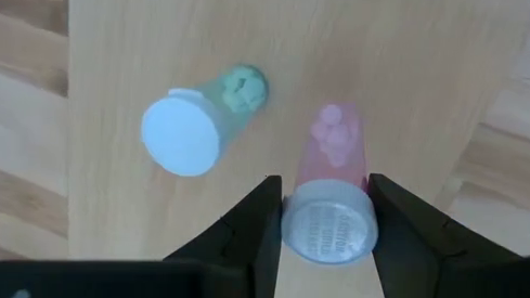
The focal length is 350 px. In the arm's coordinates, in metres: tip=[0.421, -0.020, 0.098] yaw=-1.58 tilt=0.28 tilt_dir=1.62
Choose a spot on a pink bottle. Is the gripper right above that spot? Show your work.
Pink bottle: pixel (333, 166)
Where the gripper would land: (320, 190)
Error right in the picture ≈ 0.004 m
Error up in the picture ≈ 0.011 m
Picture right, in the arm's axes = (cos(yaw), sin(yaw)) = (cos(-1.58), sin(-1.58)) = (-0.009, -1.000)
Picture up, in the arm's axes = (-sin(yaw), cos(yaw)) = (1.000, -0.009)
Move = error right × picture right + error up × picture up = 0.004 × (-0.009, -1.000) + 0.011 × (1.000, -0.009) = (0.011, -0.004) m
Goal = tip + move = (0.421, -0.020) + (0.011, -0.004) = (0.432, -0.024) m
Length of the move = √(0.011² + (-0.004)²) = 0.012 m
Lined up (within 0.02 m)? 0.012 < 0.02, so yes
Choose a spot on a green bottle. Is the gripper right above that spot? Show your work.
Green bottle: pixel (199, 121)
Where the gripper would land: (320, 190)
Error right in the picture ≈ -0.035 m
Error up in the picture ≈ 0.022 m
Picture right, in the arm's axes = (cos(yaw), sin(yaw)) = (cos(-1.58), sin(-1.58)) = (-0.009, -1.000)
Picture up, in the arm's axes = (-sin(yaw), cos(yaw)) = (1.000, -0.009)
Move = error right × picture right + error up × picture up = -0.035 × (-0.009, -1.000) + 0.022 × (1.000, -0.009) = (0.022, 0.035) m
Goal = tip + move = (0.421, -0.020) + (0.022, 0.035) = (0.443, 0.015) m
Length of the move = √(0.022² + 0.035²) = 0.041 m
Lined up (within 0.02 m)? 0.041 ≥ 0.02, so no
